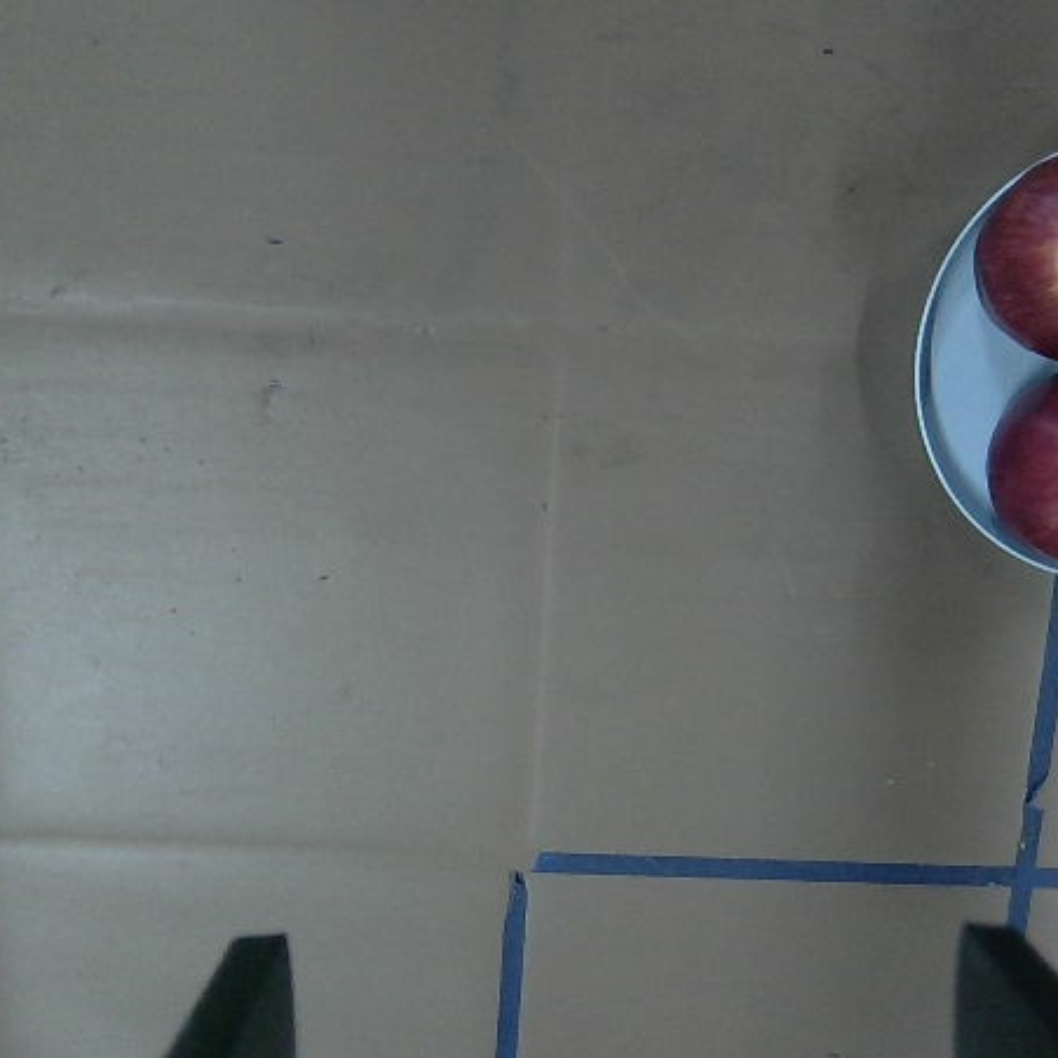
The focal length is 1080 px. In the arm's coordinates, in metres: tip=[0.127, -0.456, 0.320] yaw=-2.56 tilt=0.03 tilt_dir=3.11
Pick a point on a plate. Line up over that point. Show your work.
Plate: at (972, 364)
Going straight down, the gripper lands at: (548, 615)
Offset right in the image ≈ 0.181 m
Offset up in the image ≈ 0.106 m
Image right, in the arm's axes = (cos(yaw), sin(yaw)) = (cos(-2.56), sin(-2.56)) = (-0.836, -0.549)
Image up, in the arm's axes = (-sin(yaw), cos(yaw)) = (0.549, -0.836)
Move = offset right × image right + offset up × image up = 0.181 × (-0.836, -0.549) + 0.106 × (0.549, -0.836) = (-0.093, -0.188) m
Target = tip + move = (0.127, -0.456) + (-0.093, -0.188) = (0.034, -0.644) m
Distance to move = √((-0.093)² + (-0.188)²) = 0.210 m
Lined up before moving (within 0.02 m)? 0.210 ≥ 0.02, so no
